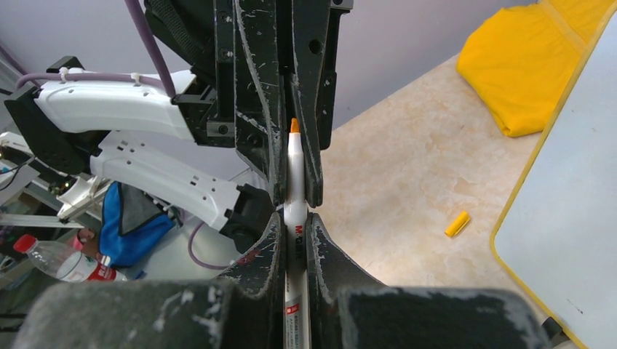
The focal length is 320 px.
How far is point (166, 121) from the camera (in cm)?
32.8
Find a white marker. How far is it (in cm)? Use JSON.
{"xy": [294, 207], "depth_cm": 13.1}
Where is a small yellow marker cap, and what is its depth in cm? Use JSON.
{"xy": [461, 221], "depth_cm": 43.1}
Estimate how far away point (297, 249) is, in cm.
12.8
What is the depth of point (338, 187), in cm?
61.0
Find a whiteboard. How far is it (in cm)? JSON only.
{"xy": [556, 238], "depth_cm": 29.6}
